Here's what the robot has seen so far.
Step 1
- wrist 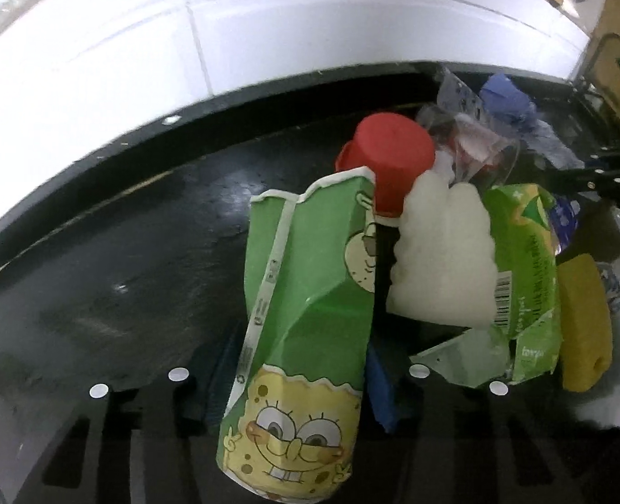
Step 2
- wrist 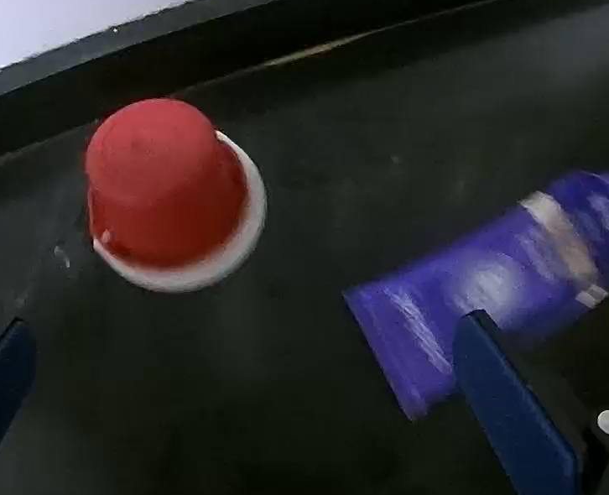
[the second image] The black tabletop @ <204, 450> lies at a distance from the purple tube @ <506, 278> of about 5.2 in.
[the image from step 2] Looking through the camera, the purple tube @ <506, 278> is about 7.7 in away.
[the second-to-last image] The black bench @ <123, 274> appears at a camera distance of 6.2 in.
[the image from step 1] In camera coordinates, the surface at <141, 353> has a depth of 5.5 in.
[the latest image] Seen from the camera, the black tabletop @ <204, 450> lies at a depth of 6.8 in.
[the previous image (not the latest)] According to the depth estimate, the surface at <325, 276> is 3.5 in from the camera.
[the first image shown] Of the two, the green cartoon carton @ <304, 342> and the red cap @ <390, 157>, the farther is the red cap.
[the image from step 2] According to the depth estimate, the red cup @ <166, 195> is 6.9 in from the camera.
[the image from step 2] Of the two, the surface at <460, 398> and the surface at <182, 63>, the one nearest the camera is the surface at <460, 398>.
